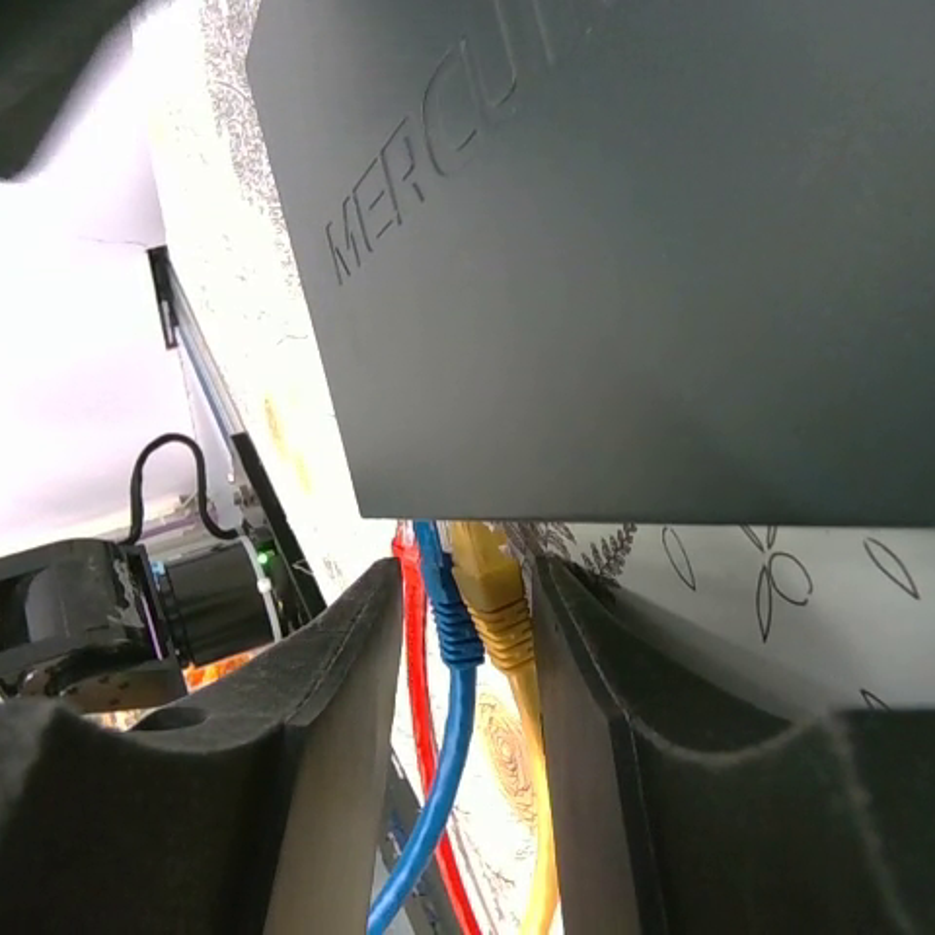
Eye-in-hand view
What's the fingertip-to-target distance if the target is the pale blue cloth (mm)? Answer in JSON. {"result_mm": null}
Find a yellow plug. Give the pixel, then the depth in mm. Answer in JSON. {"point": [507, 608], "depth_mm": 153}
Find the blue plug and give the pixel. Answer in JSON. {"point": [454, 602]}
